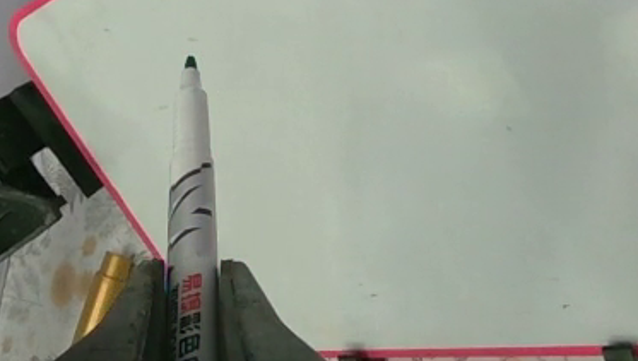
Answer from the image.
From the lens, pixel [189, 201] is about 14.7 cm away.
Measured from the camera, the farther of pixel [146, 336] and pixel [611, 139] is pixel [611, 139].
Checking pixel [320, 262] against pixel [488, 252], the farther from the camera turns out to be pixel [320, 262].
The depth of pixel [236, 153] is 41.0 cm.
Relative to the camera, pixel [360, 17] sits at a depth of 32.8 cm.
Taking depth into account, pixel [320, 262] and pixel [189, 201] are 29.0 cm apart.
